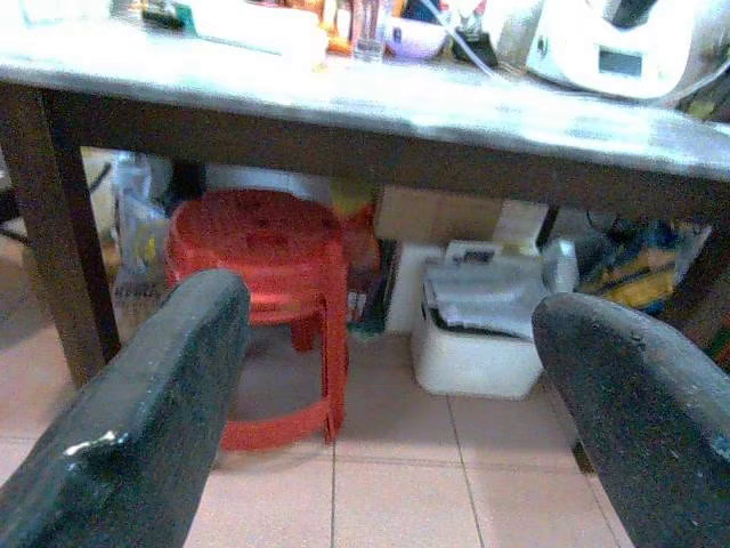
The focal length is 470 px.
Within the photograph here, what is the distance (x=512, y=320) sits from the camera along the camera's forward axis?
3.328ft

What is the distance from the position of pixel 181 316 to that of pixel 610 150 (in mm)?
590

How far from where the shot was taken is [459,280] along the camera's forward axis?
1094mm

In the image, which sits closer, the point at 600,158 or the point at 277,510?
the point at 600,158

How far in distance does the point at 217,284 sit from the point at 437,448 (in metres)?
1.02

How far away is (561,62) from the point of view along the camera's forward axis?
87.5 cm

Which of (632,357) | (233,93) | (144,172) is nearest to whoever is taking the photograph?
(632,357)

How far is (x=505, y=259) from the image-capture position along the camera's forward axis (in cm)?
116.3

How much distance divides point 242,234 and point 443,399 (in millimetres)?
648

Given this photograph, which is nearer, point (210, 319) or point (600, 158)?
point (210, 319)

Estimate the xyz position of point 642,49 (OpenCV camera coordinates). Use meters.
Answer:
(0.531, -0.435, 0.891)

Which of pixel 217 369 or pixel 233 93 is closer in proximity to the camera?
pixel 217 369

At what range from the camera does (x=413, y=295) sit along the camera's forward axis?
4.011ft

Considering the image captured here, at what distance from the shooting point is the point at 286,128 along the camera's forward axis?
0.52 metres

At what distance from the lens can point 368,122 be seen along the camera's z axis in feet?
1.68

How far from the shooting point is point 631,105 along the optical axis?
0.85m

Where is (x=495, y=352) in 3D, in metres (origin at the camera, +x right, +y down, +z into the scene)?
(0.288, 0.177, 1.050)

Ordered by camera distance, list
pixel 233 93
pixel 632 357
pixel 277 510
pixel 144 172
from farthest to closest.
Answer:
pixel 144 172, pixel 277 510, pixel 233 93, pixel 632 357

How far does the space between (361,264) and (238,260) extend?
52.4 centimetres

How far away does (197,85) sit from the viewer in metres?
0.52

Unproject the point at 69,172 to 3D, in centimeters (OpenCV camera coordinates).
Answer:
(-38.6, -13.1, 59.5)

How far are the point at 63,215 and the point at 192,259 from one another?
0.18 meters

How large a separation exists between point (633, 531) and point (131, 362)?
0.08 metres
